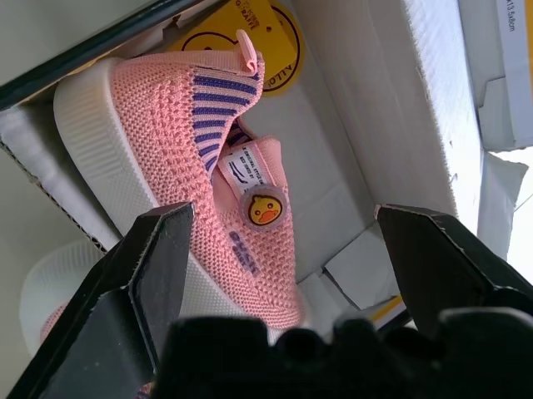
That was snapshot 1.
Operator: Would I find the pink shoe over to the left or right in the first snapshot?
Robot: left
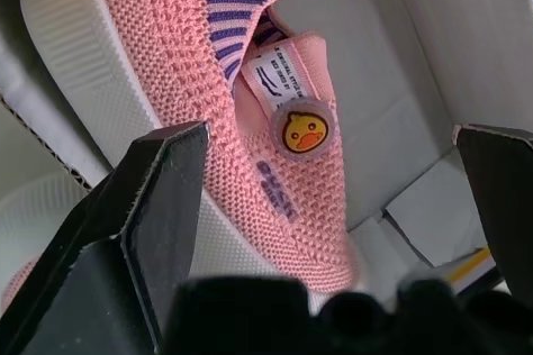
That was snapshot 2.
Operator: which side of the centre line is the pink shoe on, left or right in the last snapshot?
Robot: left
